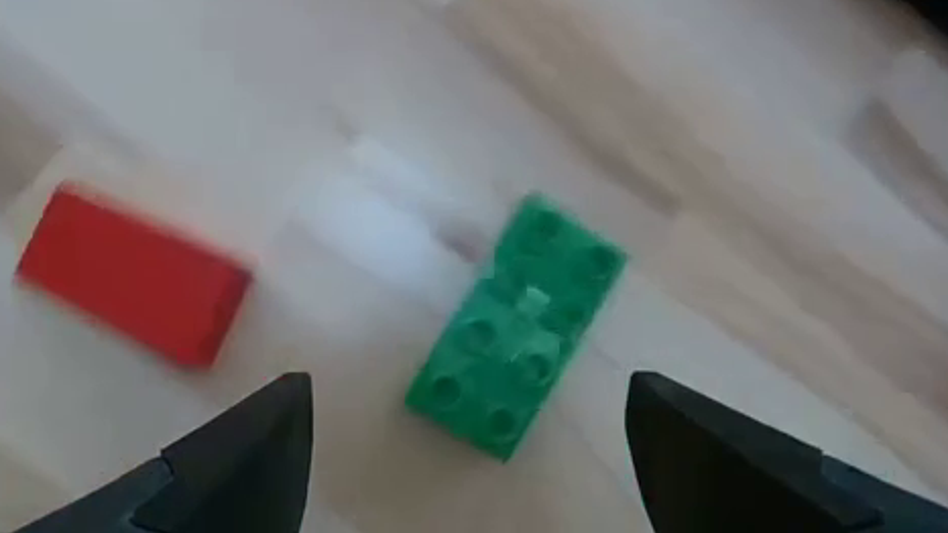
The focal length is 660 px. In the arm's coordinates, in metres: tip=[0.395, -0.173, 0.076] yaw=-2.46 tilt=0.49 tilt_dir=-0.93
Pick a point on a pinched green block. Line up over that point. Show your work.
Pinched green block: pixel (507, 344)
Where the gripper would land: (443, 393)
Error right in the image ~ 0.016 m
Error up in the image ~ 0.013 m
Image right, in the arm's axes = (cos(yaw), sin(yaw)) = (cos(-2.46), sin(-2.46)) = (-0.777, -0.630)
Image up, in the arm's axes = (-sin(yaw), cos(yaw)) = (0.630, -0.777)
Move = error right * image right + error up * image up = 0.016 * (-0.777, -0.630) + 0.013 * (0.630, -0.777) = (-0.004, -0.020) m
New position = tip + move = (0.395, -0.173) + (-0.004, -0.020) = (0.391, -0.193) m
Distance to move = sqrt((-0.004)**2 + (-0.020)**2) = 0.02040 m
Lined up already (within 0.02 m)? 0.02040 >= 0.02, so no
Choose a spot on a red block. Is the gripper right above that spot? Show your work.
Red block: pixel (114, 263)
Where the gripper would land: (443, 393)
Error right in the image ~ -0.085 m
Error up in the image ~ 0.034 m
Image right, in the arm's axes = (cos(yaw), sin(yaw)) = (cos(-2.46), sin(-2.46)) = (-0.777, -0.630)
Image up, in the arm's axes = (-sin(yaw), cos(yaw)) = (0.630, -0.777)
Move = error right * image right + error up * image up = -0.085 * (-0.777, -0.630) + 0.034 * (0.630, -0.777) = (0.087, 0.027) m
New position = tip + move = (0.395, -0.173) + (0.087, 0.027) = (0.482, -0.146) m
Distance to move = sqrt(0.087**2 + 0.027**2) = 0.091 m
Lined up (within 0.02 m)? 0.091 >= 0.02, so no
